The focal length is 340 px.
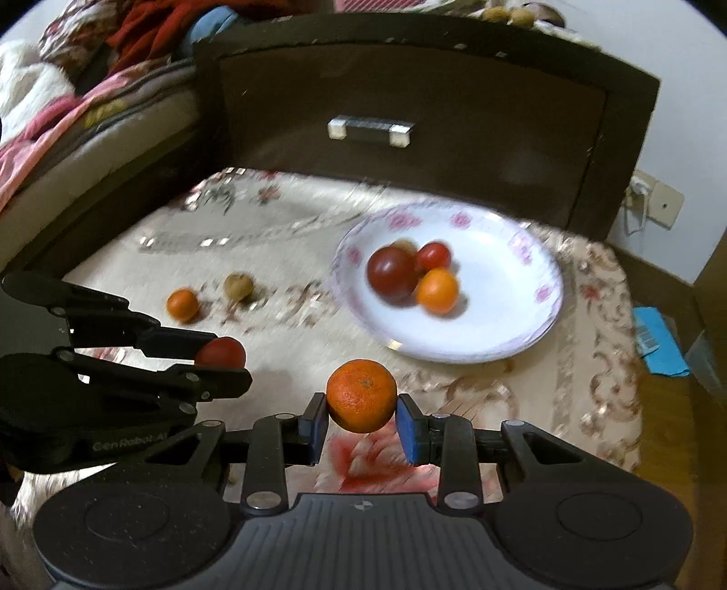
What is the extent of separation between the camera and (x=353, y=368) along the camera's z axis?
13.9 centimetres

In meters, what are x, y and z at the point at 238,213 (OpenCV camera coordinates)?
(-0.153, -0.129, 0.372)

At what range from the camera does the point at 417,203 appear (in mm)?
306

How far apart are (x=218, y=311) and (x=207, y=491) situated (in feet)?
0.803

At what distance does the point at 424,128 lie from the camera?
0.298m

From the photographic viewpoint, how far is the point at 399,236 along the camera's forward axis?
0.303m

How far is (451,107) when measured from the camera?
10.62 inches

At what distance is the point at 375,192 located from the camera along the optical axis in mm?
364

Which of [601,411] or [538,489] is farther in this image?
[601,411]

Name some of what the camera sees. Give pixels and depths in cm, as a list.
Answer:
- metal handle (370,129): 30.6 cm
- brown fruit (237,286): 26.5 cm
- white flowered plate (500,295): 25.8 cm
- patterned tablecloth (605,363): 21.6 cm
- small tomato (434,257): 26.3 cm
- dark red fruit (392,274): 24.0 cm

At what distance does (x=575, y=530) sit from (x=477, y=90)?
33.0cm

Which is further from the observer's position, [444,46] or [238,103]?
[238,103]

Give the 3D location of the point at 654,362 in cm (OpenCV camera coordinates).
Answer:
(62.6, 9.2, 52.7)

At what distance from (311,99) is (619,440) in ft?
1.429

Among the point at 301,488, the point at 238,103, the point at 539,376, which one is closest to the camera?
the point at 301,488

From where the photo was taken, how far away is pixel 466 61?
0.749ft

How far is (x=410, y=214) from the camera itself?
30.6 centimetres

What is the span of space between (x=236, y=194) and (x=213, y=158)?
0.368 feet
